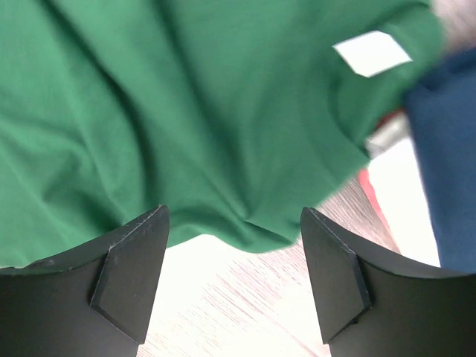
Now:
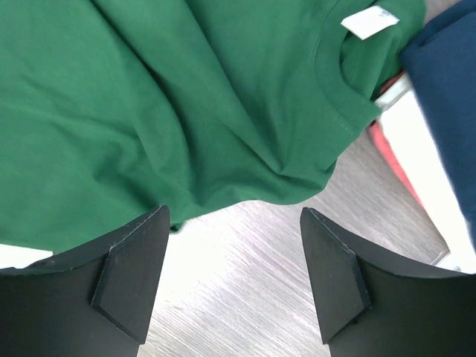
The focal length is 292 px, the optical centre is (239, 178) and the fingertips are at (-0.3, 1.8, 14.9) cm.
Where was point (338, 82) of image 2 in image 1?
[326, 121]
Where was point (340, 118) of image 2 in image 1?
[322, 166]
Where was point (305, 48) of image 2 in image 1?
[292, 72]
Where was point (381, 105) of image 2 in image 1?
[374, 147]
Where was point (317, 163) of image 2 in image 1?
[288, 215]
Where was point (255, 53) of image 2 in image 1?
[232, 70]
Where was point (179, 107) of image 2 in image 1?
[139, 125]
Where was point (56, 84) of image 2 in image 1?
out of view
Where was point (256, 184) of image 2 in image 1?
[218, 224]
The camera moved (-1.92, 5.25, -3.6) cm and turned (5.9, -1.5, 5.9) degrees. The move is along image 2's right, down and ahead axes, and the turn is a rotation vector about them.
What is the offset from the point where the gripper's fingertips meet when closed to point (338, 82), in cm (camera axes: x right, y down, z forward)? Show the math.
In image 1: (326, 121)
Lens distortion: small
With the camera's turn undone = (326, 121) rotated by (-5.9, 1.5, -5.9) degrees = (328, 142)
Shift in y = 142 − 82 = 60 px
Pixels from centre = 142 − 178 = -36 px
Depth = (focal length × move down − pixels from centre × move ahead) ÷ shift = (292 × 5.25 − (-36) × (-3.6)) ÷ 60 = (1533 − 129.6) ÷ 60 = 1403.4 ÷ 60 = 23.4 cm
Right of the camera = (x − centre x) × depth ÷ focal length = (338 − 239) × 23.4 ÷ 292 = 7.9 cm
Down from the camera = (y − centre y) × depth ÷ focal length = (82 − 178) × 23.4 ÷ 292 = -7.7 cm
Offset = (right, down, depth) − fingertips = (7.9, -7.7, 23.4) − (-0.3, 1.8, 14.9) = (8.2, -9.5, 8.5) cm
Between the fingers? no
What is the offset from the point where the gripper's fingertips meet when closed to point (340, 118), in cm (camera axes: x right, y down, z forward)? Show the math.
In image 1: (322, 166)
Lens distortion: small
With the camera's turn undone = (322, 166) rotated by (-5.9, 1.5, -5.9) degrees = (330, 187)
Shift in y = 187 − 118 = 69 px
Pixels from centre = 187 − 178 = 9 px
Depth = (focal length × move down − pixels from centre × move ahead) ÷ shift = (292 × 5.25 − 9 × (-3.6)) ÷ 69 = (1533 − (-32.4)) ÷ 69 = 1565.4 ÷ 69 = 22.7 cm
Right of the camera = (x − centre x) × depth ÷ focal length = (340 − 239) × 22.7 ÷ 292 = 7.9 cm
Down from the camera = (y − centre y) × depth ÷ focal length = (118 − 178) × 22.7 ÷ 292 = -4.7 cm
Offset = (right, down, depth) − fingertips = (7.9, -4.7, 22.7) − (-0.3, 1.8, 14.9) = (8.2, -6.5, 7.8) cm
Between the fingers? no
